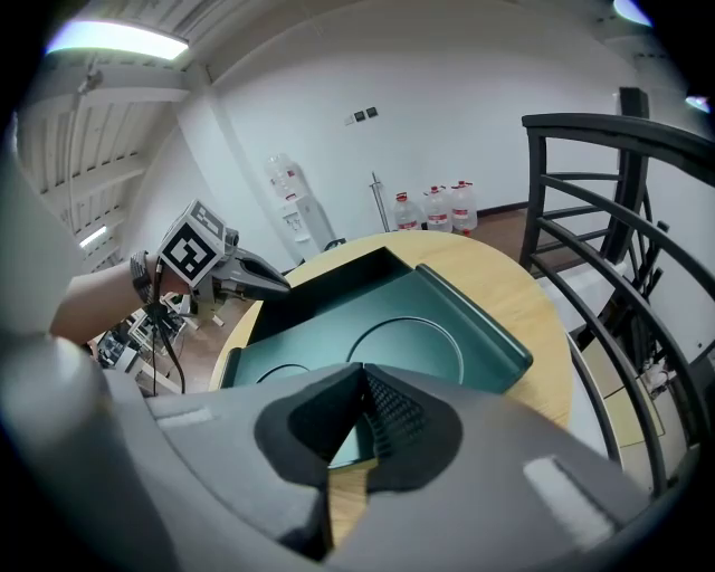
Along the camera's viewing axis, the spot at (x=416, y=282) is 0.16 meters out.
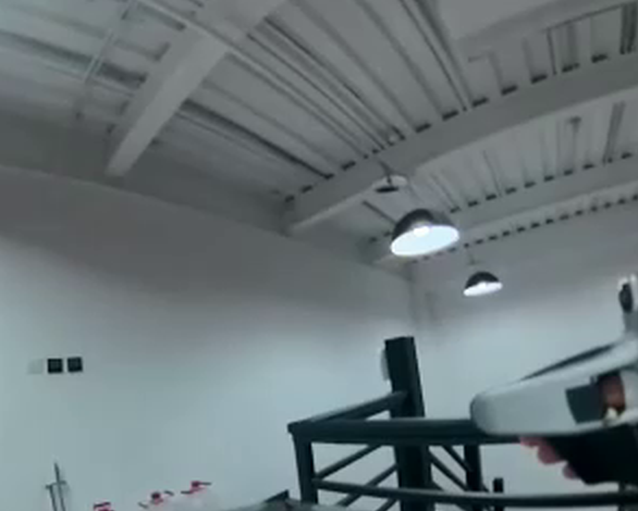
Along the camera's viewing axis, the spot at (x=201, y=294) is 2.30 meters out.
